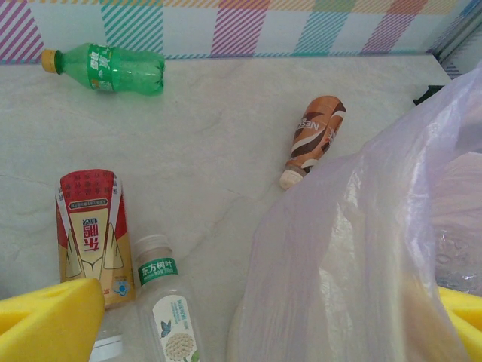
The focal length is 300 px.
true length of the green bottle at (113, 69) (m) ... 0.16
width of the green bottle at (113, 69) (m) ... 0.06
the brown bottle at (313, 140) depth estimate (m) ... 0.42
